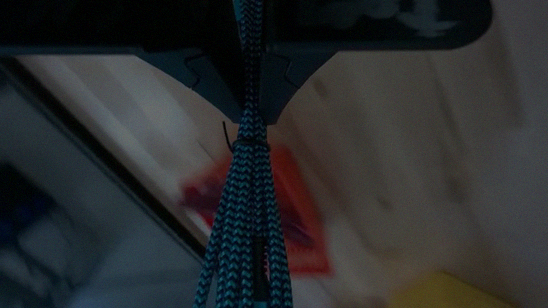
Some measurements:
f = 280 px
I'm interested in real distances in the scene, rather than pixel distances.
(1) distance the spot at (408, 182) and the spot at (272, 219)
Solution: Straight-line distance, the spot at (408, 182) to the spot at (272, 219): 8.9 inches.
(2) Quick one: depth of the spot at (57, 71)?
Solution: The photo places the spot at (57, 71) at a depth of 11.8 inches.
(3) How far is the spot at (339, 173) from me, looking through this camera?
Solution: The scene depth at the spot at (339, 173) is 11.2 inches.
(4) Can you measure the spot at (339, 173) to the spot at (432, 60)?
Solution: The distance separating the spot at (339, 173) and the spot at (432, 60) is roughly 5.1 inches.
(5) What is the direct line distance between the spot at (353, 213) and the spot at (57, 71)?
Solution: The distance of the spot at (353, 213) from the spot at (57, 71) is about 14.2 inches.
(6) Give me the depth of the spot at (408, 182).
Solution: Along the camera's viewing axis, the spot at (408, 182) is 10.6 inches out.
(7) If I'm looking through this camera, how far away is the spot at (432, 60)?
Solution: From the viewpoint of this photo, the spot at (432, 60) is 8.0 inches away.
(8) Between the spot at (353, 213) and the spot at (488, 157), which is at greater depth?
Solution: In this photo, of the spot at (353, 213) and the spot at (488, 157), the more distant one is the spot at (353, 213).
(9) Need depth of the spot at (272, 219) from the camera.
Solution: From where the picture was taken, the spot at (272, 219) is about 3.3 inches away.
